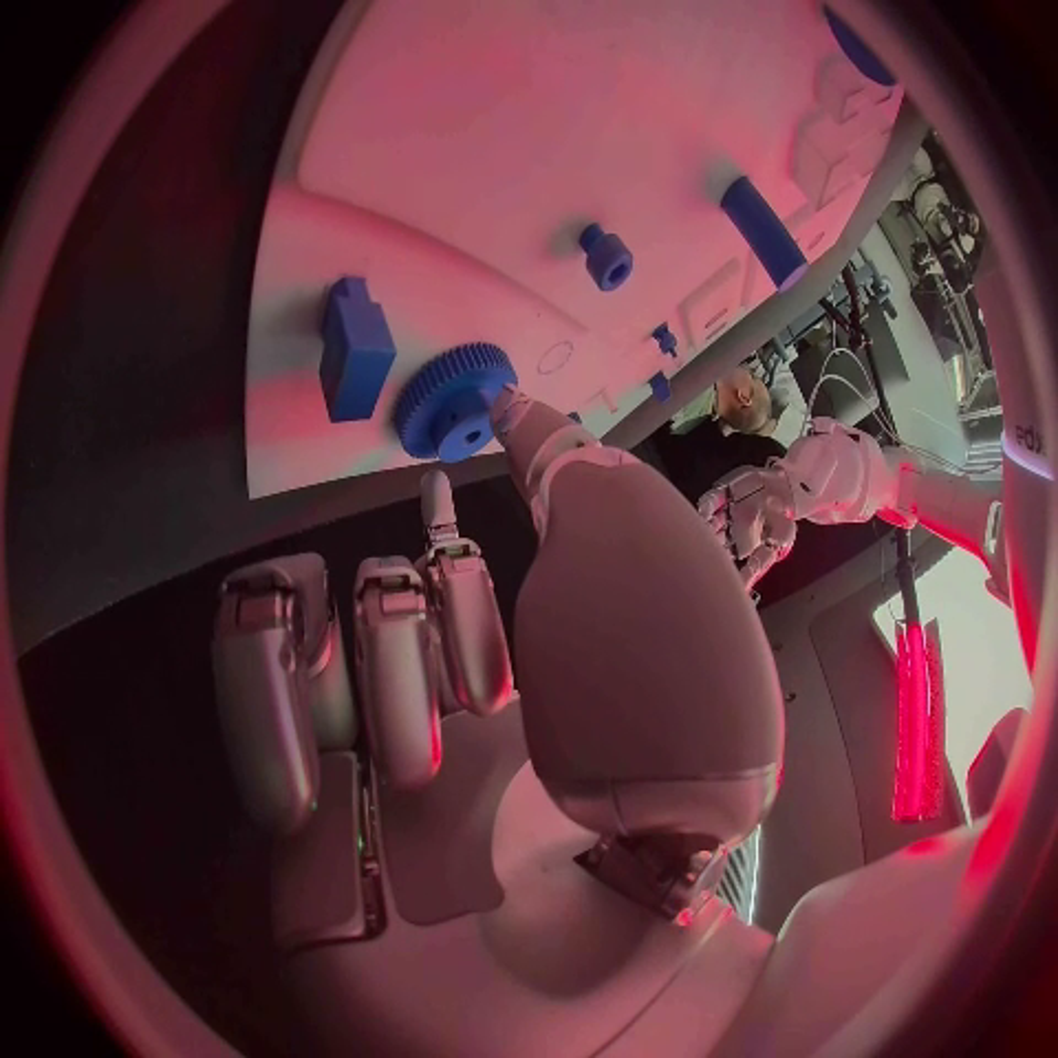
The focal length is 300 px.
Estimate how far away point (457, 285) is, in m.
0.084
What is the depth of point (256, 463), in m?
0.089
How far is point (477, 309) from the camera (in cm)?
9.8
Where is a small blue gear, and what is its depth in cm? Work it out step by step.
Position in the image: (441, 413)
Endpoints: (426, 457), (477, 345)
Size in pixels = √((477 − 426)² + (457 − 345)²) = 123 px
Actual size ≈ 4.8 cm
Depth = focal length × actual size / size in pixels = 300 × 4.8 / 123 = 11.7 cm
